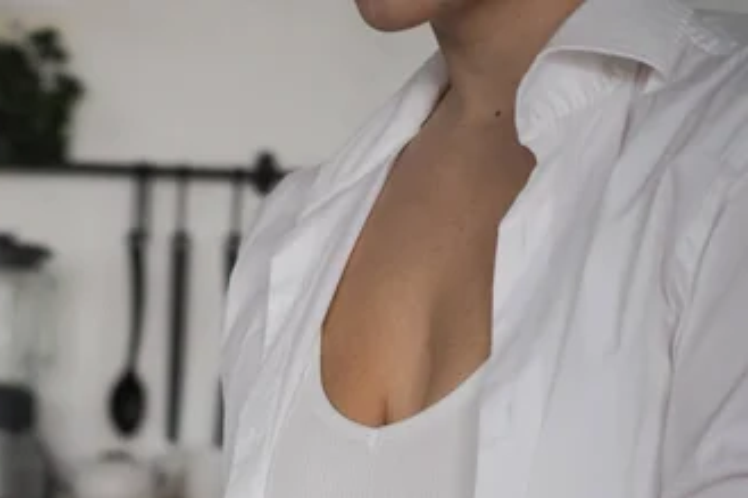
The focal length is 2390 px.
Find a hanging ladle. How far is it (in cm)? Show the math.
Pixel: (137, 269)
Edge pixels: (126, 435), (144, 167)
Apparent size = √((144 − 126)² + (435 − 167)²) = 269 px
Physical size ≈ 34.7 cm
Depth = focal length × physical size ÷ apparent size = 2390 × 34.7 ÷ 269 = 308.3 cm
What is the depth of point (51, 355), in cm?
310.5
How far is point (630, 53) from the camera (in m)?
1.840
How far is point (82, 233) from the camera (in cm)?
307.4
